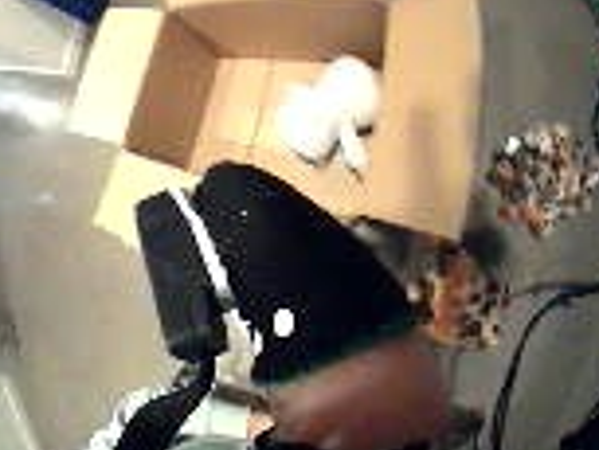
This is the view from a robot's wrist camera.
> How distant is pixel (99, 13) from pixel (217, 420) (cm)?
249.7 cm
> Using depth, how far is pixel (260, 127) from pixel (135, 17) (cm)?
26.0 cm
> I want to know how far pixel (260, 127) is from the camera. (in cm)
46.8 cm
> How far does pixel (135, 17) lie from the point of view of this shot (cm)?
33.0 cm
